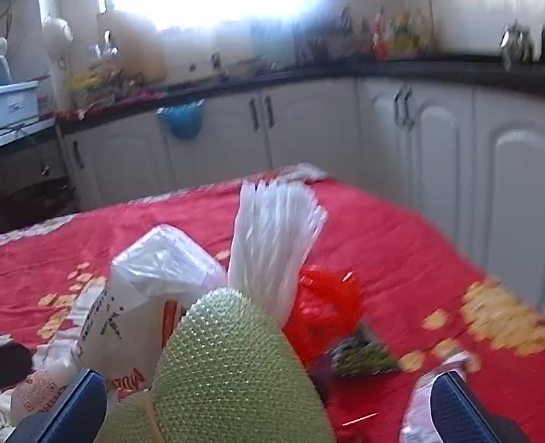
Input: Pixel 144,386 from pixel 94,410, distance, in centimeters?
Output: Looks like 8.3 centimeters.
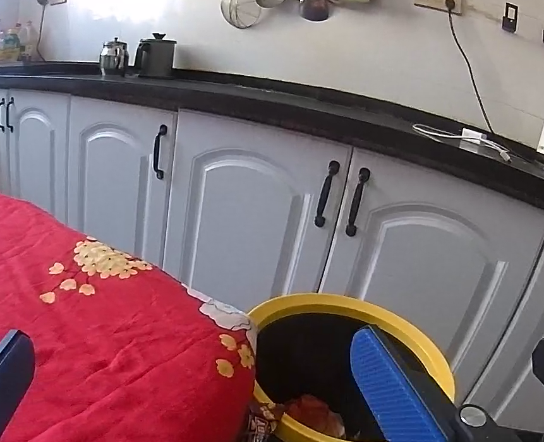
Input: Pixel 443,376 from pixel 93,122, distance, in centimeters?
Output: Looks like 96.8 centimeters.
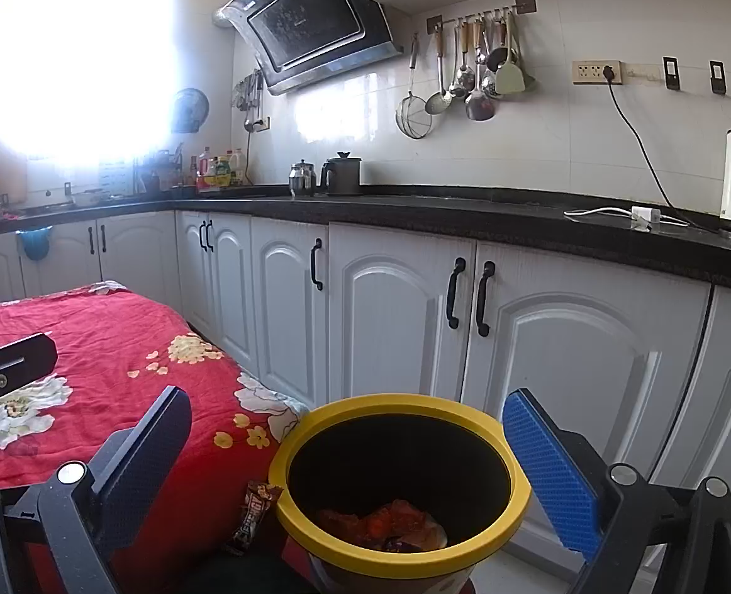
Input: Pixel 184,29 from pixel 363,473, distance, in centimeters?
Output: Looks like 275.0 centimeters.
